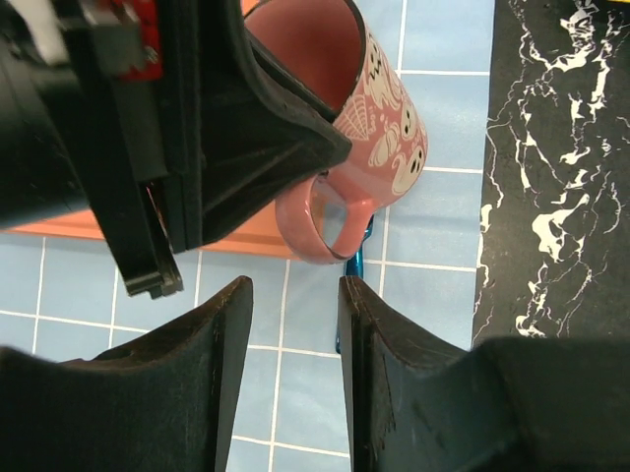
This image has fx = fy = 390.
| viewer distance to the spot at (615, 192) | 29.9 centimeters |
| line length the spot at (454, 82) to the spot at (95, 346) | 40.0 centimeters |
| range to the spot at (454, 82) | 32.0 centimeters |
